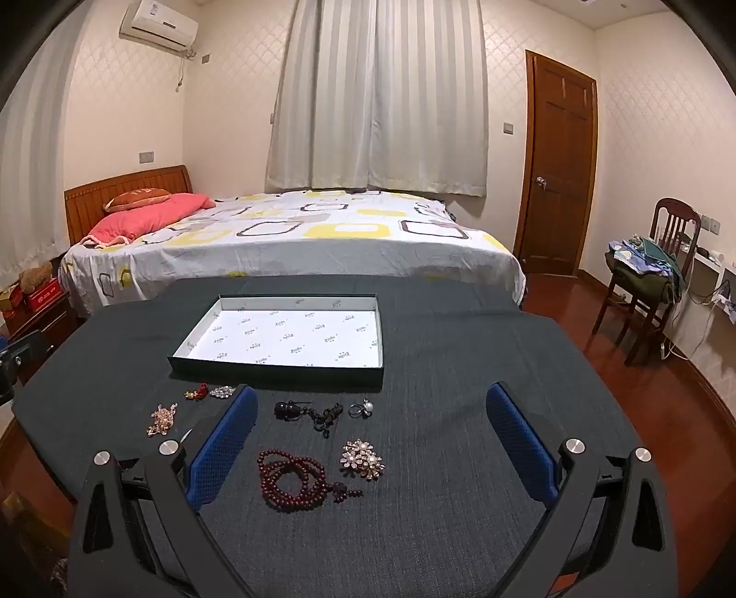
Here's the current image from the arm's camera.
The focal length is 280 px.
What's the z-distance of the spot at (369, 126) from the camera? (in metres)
1.724 m.

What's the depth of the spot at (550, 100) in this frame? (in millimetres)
1497 mm.

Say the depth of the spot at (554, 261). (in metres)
2.213 m.

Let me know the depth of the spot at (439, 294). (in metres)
0.647 m.

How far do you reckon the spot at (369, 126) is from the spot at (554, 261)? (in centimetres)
199.1 cm.

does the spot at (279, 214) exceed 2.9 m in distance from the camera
No.

